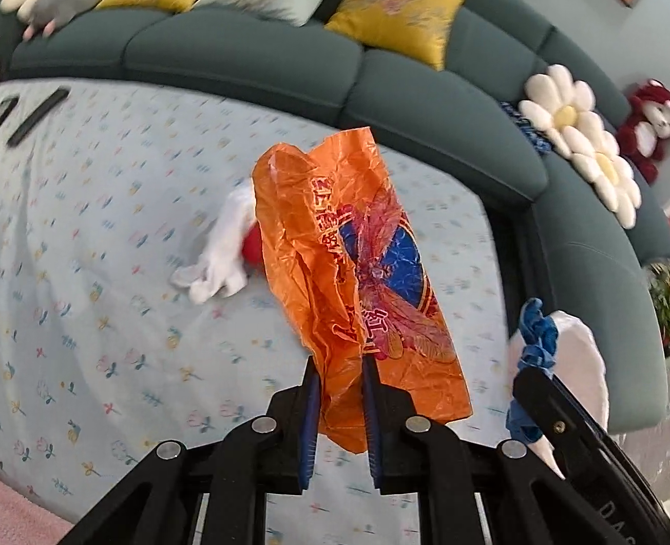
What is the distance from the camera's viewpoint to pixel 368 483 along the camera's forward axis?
9.67 inches

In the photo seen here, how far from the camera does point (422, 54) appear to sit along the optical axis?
35.88 inches

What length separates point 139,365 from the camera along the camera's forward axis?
23.5 cm

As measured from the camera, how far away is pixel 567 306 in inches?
26.14

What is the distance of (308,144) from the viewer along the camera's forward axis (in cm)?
44.8

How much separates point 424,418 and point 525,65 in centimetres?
160.9

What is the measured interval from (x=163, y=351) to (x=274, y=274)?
7.86 inches

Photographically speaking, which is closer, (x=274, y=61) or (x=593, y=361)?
(x=593, y=361)

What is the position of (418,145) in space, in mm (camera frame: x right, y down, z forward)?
(234, -361, 828)

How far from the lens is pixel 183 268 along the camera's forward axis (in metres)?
0.29

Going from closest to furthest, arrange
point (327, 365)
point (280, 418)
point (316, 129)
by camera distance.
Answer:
point (280, 418), point (327, 365), point (316, 129)

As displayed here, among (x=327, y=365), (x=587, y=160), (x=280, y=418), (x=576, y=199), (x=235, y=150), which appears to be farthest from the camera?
(x=587, y=160)

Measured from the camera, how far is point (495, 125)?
0.87 metres

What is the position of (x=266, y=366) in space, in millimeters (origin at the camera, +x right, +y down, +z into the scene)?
(-62, 85, 275)

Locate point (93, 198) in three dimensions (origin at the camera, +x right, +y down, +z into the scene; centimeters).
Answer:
(-29.1, -9.1, 29.3)

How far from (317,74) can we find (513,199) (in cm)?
73.3

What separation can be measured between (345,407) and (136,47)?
3.541ft

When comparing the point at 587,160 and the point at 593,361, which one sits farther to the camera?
the point at 587,160

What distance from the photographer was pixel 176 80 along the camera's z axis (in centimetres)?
70.4

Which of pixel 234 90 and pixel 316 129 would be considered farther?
pixel 234 90

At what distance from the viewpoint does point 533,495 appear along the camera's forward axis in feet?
0.15

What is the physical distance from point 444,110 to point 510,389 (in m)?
0.78

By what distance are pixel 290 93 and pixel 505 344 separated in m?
0.77
